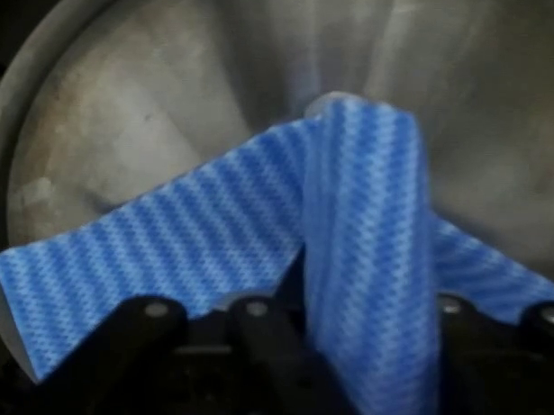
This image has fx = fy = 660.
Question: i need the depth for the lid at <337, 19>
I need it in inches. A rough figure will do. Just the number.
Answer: 7

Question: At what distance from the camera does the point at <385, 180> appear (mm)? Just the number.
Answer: 131

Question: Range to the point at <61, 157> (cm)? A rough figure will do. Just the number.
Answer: 19

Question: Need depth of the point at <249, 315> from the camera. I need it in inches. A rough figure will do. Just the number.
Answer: 5

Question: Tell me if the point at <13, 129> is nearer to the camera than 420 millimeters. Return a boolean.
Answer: true

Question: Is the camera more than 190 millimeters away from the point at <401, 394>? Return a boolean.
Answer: false

